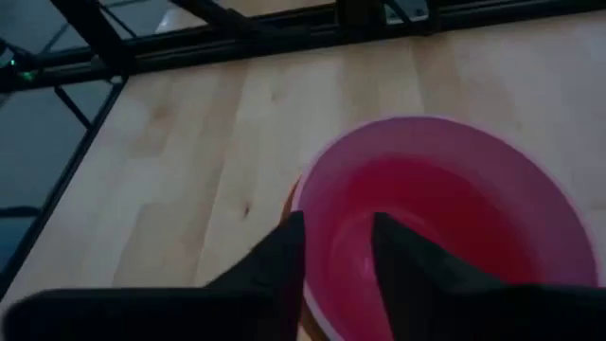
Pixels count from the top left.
<question>How far apart are the fingertips and the pink bowl near (419, 169), in centimeters? Format: JSON</question>
<answer>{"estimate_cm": 12.9}</answer>
